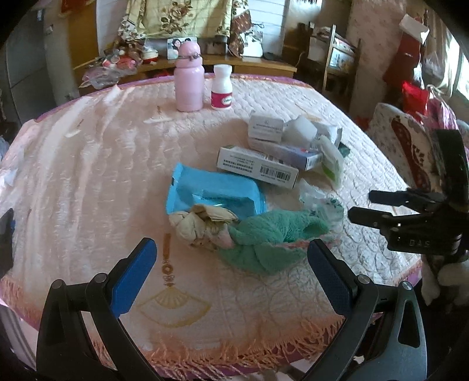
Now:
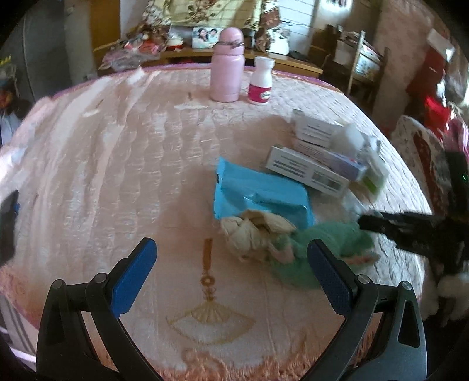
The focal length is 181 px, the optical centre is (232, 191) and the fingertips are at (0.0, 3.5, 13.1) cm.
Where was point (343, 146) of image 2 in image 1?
[293, 139]
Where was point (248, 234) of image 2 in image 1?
[192, 225]
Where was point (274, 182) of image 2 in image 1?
[223, 179]
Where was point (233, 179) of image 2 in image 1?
[187, 180]
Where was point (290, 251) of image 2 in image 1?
[228, 237]
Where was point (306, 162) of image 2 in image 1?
[253, 158]
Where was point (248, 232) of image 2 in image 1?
[192, 222]
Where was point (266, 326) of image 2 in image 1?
[221, 311]
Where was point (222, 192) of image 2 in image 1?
[176, 192]
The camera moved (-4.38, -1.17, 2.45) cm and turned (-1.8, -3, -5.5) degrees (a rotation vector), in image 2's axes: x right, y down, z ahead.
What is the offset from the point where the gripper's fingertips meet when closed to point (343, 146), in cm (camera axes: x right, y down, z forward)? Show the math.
Match in image 1: (293, 139)
Lens distortion: too large to triangulate
Depth by eye ≈ 20.9 cm
Right of the camera ≈ 15.2 cm
Down from the camera ≈ -6.1 cm
Offset = (right, down, depth) - fingertips = (15.2, -6.1, 20.9) - (0.0, 3.5, 13.1) = (15.2, -9.6, 7.8) cm
Between the fingers? no
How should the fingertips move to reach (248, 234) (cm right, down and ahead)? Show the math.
Match in image 1: (192, 225)
Lens distortion: small
Without the rotation = (192, 225) rotated by (1.8, 3, 5.5) degrees = (199, 215)
Disparity in x = 199 - 248 = -49 px
Pixels from centre = 199 - 232 = -33 px
Depth = (focal length · move right - pixels from centre · move ahead) / disparity = (181 · (-4.38) - (-33) · 2.45) / (-49) = (-792.78 - (-80.85)) / (-49) = -711.93 / (-49) = 14.5 cm
Right of the camera = (x - centre x) · depth / focal length = (248 - 232) · 14.5 / 181 = 1.3 cm
Down from the camera = (y - centre y) · depth / focal length = (234 - 191) · 14.5 / 181 = 3.4 cm
Offset = (right, down, depth) - fingertips = (1.3, 3.4, 14.5) - (0.0, 3.5, 13.1) = (1.3, -0.1, 1.4) cm
Between the fingers? maybe
